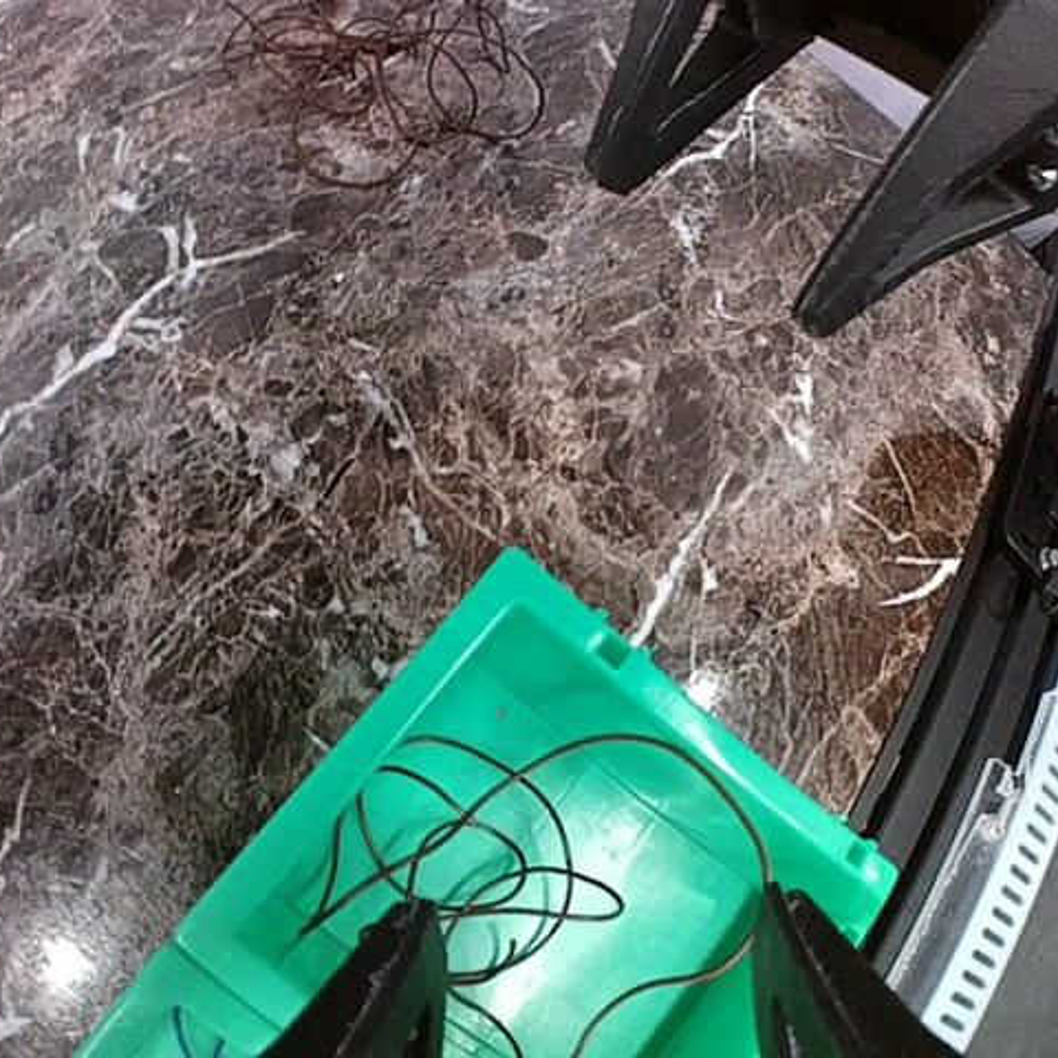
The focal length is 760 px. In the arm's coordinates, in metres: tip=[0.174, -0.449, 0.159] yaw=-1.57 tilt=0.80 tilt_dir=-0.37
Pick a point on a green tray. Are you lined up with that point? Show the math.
Green tray: pixel (686, 860)
Spot straight below the gripper: (443, 842)
Gap right in the picture: about 0.084 m
Gap up in the picture: about -0.010 m
Picture right, in the arm's axes = (cos(yaw), sin(yaw)) = (cos(-1.57), sin(-1.57)) = (0.001, -1.000)
Picture up, in the arm's axes = (-sin(yaw), cos(yaw)) = (1.000, 0.001)
Move = gap right * picture right + gap up * picture up = 0.084 * (0.001, -1.000) + (-0.010) * (1.000, 0.001) = (-0.010, -0.084) m
New position = tip + move = (0.174, -0.449) + (-0.010, -0.084) = (0.164, -0.533) m
Length of the move = sqrt((-0.010)^2 + (-0.084)^2) = 0.085 m
Lined up (within 0.02 m)? 0.085 >= 0.02, so no
